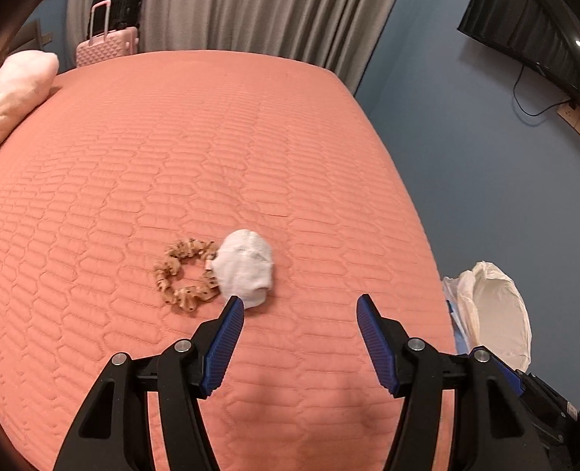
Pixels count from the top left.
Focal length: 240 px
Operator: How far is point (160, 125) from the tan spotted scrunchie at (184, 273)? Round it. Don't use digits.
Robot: thirty-two centimetres
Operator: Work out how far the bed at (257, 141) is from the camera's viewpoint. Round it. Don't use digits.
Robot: thirty-eight centimetres
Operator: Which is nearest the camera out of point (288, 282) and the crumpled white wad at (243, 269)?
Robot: the crumpled white wad at (243, 269)
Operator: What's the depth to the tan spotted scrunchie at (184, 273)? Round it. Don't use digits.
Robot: twenty-two centimetres
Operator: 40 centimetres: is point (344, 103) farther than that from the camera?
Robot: yes
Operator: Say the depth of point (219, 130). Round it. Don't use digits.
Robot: thirty-eight centimetres
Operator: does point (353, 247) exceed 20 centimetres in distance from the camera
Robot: yes
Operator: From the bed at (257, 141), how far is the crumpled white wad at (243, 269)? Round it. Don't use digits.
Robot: twenty-seven centimetres
